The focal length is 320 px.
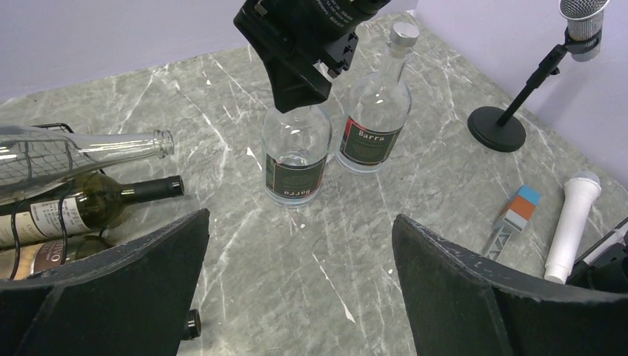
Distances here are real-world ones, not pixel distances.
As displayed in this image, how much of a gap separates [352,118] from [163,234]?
387 mm

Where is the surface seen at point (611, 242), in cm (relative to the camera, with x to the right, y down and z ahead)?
(49.5, 10.3, 52.5)

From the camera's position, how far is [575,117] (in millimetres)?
670

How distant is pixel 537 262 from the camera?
0.494 metres

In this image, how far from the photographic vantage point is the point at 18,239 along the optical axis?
34.1 centimetres

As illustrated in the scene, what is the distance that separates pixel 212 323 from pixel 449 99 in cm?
62.9

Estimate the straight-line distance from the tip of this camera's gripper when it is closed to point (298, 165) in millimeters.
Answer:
259

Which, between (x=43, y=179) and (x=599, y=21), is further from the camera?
(x=599, y=21)

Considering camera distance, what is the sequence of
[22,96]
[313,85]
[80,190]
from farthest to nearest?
1. [22,96]
2. [80,190]
3. [313,85]

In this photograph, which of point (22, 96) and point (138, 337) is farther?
point (22, 96)

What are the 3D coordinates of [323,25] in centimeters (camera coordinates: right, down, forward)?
(0.8, -12.4, 25.5)

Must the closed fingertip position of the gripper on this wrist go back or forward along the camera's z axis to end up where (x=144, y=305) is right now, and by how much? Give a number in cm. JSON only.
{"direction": "back", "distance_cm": 5.8}

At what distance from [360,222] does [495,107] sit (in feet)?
1.388

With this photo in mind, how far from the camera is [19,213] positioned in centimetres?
35.9

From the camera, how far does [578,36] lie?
47.7 cm

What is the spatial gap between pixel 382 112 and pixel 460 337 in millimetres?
388

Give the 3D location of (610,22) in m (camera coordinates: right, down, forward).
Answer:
(0.536, -0.283, 0.572)

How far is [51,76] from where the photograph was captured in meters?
0.566

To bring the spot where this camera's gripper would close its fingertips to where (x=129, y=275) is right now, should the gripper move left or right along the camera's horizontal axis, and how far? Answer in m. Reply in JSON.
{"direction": "left", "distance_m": 0.043}

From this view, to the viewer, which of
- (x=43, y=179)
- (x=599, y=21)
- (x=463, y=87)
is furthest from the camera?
(x=463, y=87)

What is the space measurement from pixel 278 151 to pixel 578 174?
541 millimetres

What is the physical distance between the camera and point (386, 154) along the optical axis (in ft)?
1.668

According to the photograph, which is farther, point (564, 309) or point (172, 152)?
point (172, 152)

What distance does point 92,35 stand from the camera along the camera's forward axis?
55.2cm

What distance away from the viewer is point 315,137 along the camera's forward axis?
15.63 inches

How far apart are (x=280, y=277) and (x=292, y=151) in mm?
172

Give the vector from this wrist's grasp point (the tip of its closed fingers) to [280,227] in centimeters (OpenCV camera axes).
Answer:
(-4.3, 5.3, 32.7)
